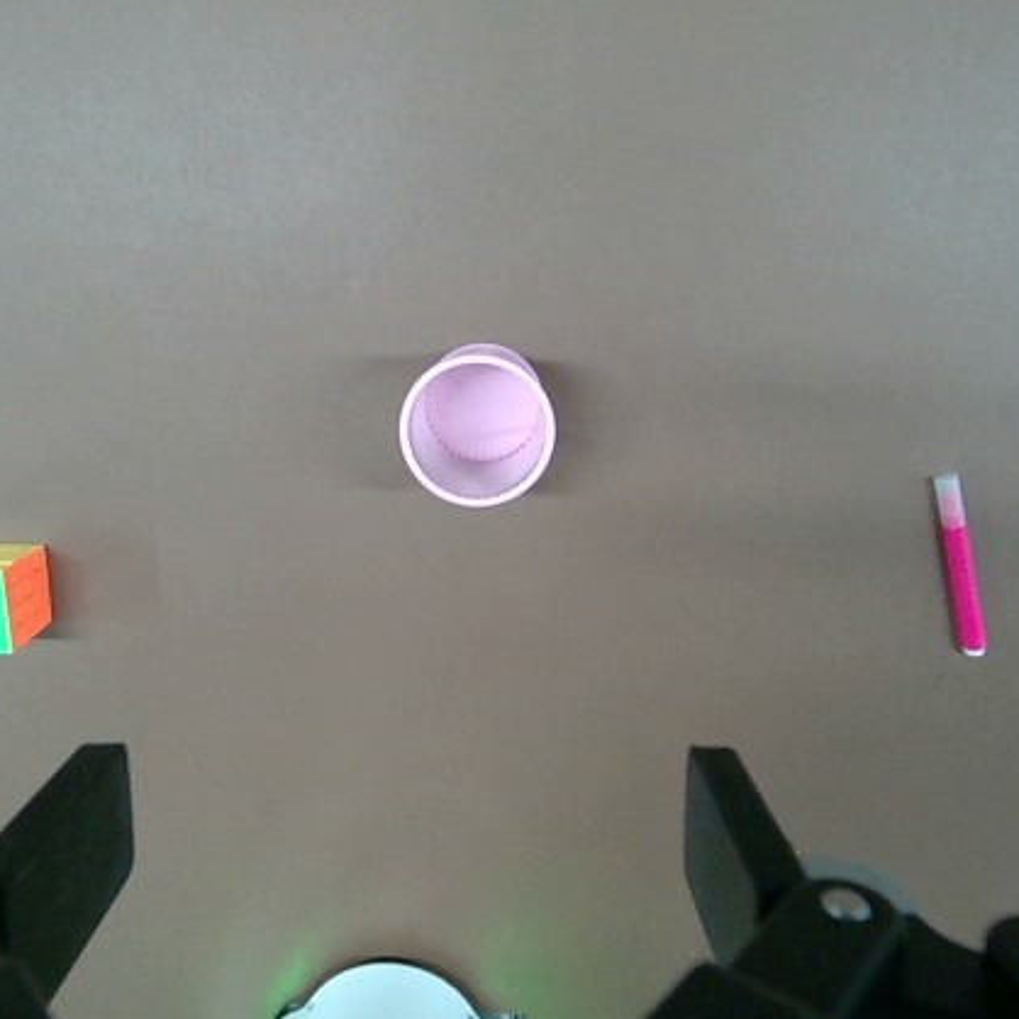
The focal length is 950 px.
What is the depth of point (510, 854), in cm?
70.9
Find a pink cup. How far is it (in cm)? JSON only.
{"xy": [479, 430], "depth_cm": 63.4}
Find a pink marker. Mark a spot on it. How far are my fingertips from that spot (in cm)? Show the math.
Where the fingertips would meet: at (408, 808), depth ≈ 16.4 cm
Pink marker: at (961, 564), depth ≈ 64.0 cm
Ahead = object depth - fingertip depth = 64.0 - 16.4 = 47.6 cm
Right of the fingertips ≈ 34.7 cm
Down from the fingertips ≈ 1.4 cm
Total distance = √(ahead² + right² + down²) = √(47.6² + 34.7² + 1.4²) = 58.9 cm
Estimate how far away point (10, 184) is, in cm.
62.6
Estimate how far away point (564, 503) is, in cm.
65.2
